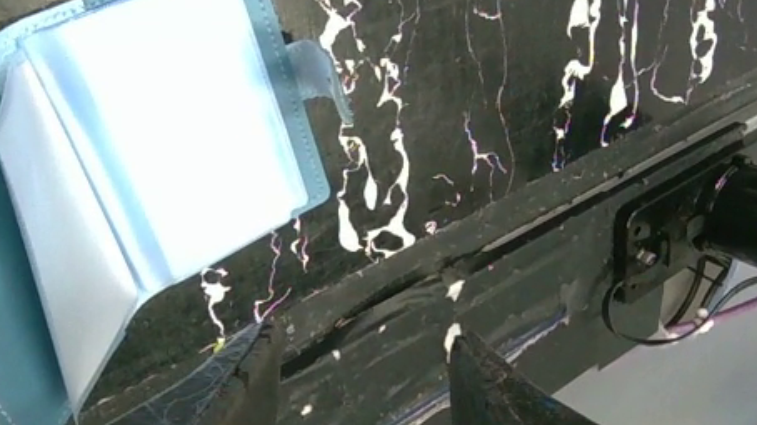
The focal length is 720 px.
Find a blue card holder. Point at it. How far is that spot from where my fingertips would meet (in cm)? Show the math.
Where the fingertips would meet: at (360, 341), depth ≈ 14.9 cm
Blue card holder: at (4, 202), depth ≈ 20.5 cm
Forward = object depth - fingertip depth = 20.5 - 14.9 = 5.6 cm
Right of the fingertips ≈ -10.3 cm
Down from the fingertips ≈ -3.3 cm
Distance = √(forward² + right² + down²) = √(5.6² + (-10.3)² + (-3.3)²) = 12.2 cm
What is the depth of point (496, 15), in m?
0.317
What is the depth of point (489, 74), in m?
0.328
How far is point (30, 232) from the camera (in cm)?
20.0
